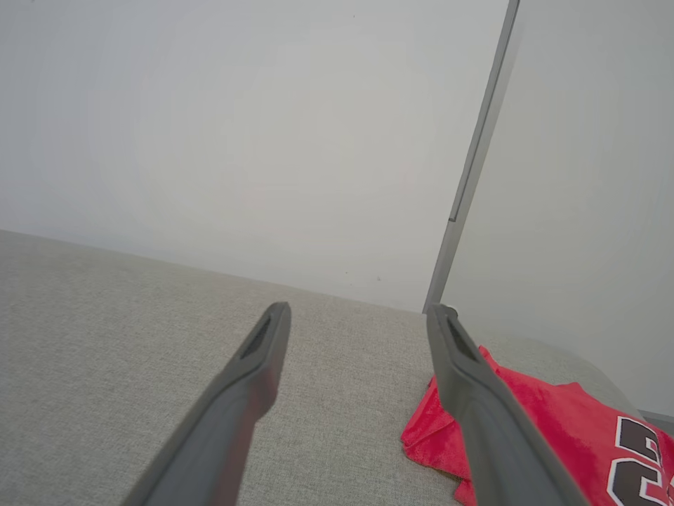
range to point (93, 393) (centimetres) ... 26.8
camera range to point (474, 28) (centimetres) ... 49.8
sensor-to-point (177, 358) distance (centimetres) ... 31.3
